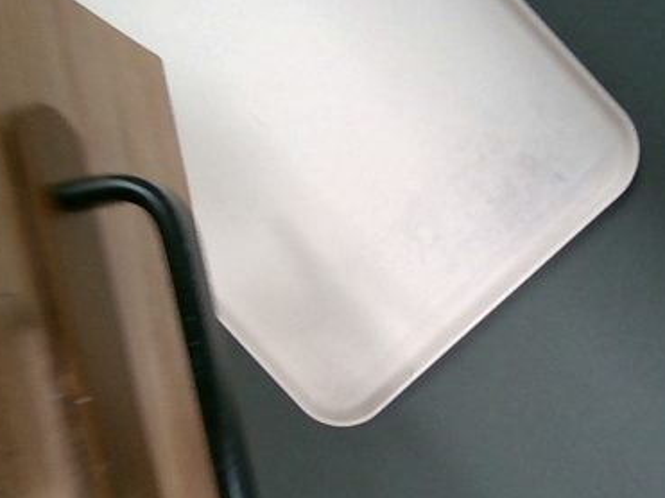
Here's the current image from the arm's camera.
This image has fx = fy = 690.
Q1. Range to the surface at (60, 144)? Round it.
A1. approximately 8 inches

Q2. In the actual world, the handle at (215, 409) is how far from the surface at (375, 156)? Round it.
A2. approximately 11 inches

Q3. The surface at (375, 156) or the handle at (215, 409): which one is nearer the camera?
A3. the handle at (215, 409)

